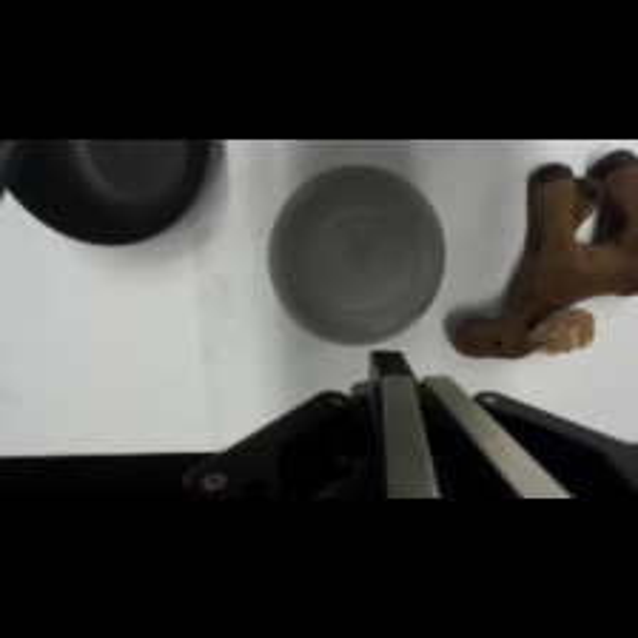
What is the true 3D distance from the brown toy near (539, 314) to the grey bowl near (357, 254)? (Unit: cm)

About 18.1 centimeters

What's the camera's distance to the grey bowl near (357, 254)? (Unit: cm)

About 28.9 centimeters

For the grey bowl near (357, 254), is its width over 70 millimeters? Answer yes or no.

Yes

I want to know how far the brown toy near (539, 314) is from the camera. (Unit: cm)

About 31.9 centimeters

